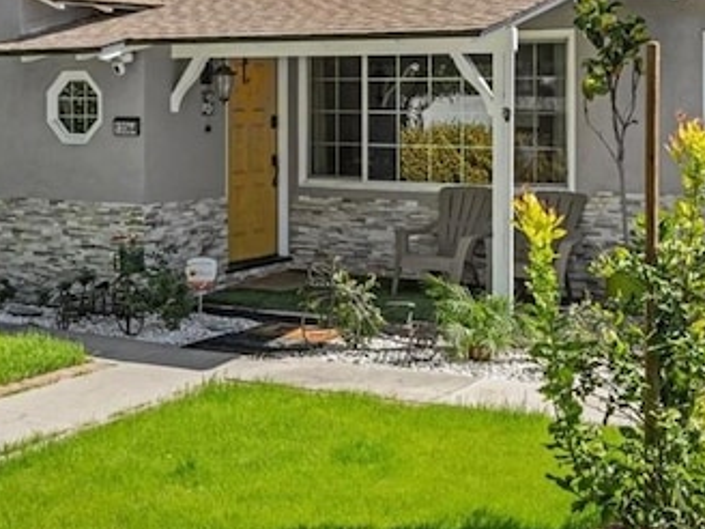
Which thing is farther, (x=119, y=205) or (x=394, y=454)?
(x=119, y=205)

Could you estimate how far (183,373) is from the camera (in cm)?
1020

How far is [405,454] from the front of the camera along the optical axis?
24.7ft

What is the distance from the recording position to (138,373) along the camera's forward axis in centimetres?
1022

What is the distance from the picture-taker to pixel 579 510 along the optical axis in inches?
221

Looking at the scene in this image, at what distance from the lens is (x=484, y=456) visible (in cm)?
745

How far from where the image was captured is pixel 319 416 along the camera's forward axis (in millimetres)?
8517

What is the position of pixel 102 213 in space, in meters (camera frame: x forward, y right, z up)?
(13.45, -2.70, 0.55)

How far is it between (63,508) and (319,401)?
2720 mm

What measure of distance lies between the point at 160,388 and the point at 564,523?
14.3ft

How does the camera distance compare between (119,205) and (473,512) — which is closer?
(473,512)

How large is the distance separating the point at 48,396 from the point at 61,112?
5209 millimetres

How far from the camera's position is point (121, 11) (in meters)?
14.5

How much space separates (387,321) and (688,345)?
22.5ft

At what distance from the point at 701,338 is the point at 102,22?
32.9 feet

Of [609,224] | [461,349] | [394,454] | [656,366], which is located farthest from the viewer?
[609,224]

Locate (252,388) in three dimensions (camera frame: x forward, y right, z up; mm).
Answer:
(9461, -760, -943)

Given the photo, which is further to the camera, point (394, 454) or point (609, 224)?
point (609, 224)

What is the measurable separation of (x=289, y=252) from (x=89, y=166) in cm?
296

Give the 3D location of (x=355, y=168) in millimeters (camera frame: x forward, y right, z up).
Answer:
(15181, 42, 1175)

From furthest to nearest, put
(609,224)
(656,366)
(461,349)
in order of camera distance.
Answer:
(609,224)
(461,349)
(656,366)

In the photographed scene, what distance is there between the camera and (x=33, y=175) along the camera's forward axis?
1395cm

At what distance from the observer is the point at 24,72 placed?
546 inches
